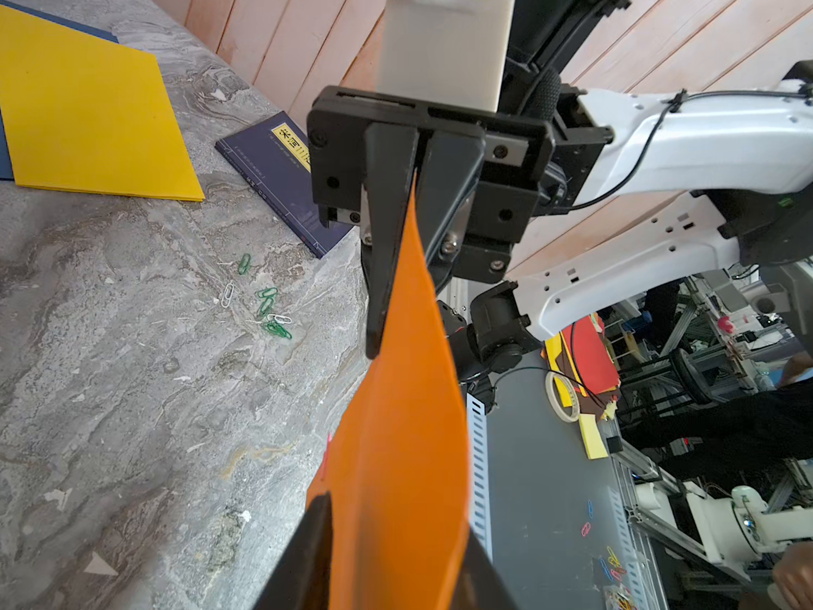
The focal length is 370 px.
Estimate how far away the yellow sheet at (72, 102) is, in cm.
36.1
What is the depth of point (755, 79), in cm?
50.7
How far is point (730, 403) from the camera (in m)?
1.964
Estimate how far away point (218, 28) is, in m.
0.566
